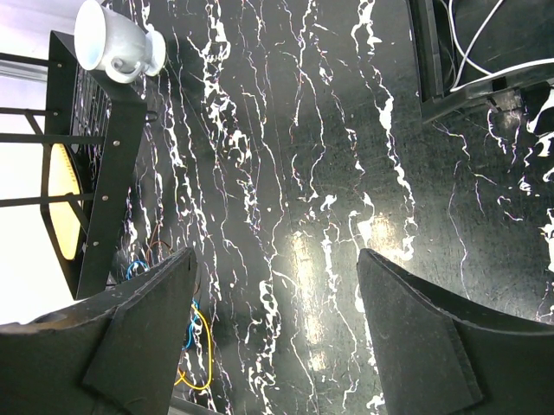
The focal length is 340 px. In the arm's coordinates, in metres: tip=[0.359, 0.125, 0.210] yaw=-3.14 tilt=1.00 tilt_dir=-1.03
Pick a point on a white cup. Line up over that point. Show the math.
White cup: pixel (112, 45)
Spot straight below the gripper: (415, 221)
Offset right in the image ≈ -0.348 m
Offset up in the image ≈ 0.217 m
Image right, in the arm's axes = (cos(yaw), sin(yaw)) = (cos(-3.14), sin(-3.14)) = (-1.000, -0.002)
Image up, in the arm's axes = (-sin(yaw), cos(yaw)) = (0.002, -1.000)
Move = offset right · image right + offset up · image up = -0.348 · (-1.000, -0.002) + 0.217 · (0.002, -1.000) = (0.348, -0.216) m
Goal = tip + move = (0.359, 0.125) + (0.348, -0.216) = (0.707, -0.091) m
Distance to move = √(0.348² + (-0.216)²) = 0.410 m
Lined up before the move (within 0.02 m)? 0.410 ≥ 0.02, so no
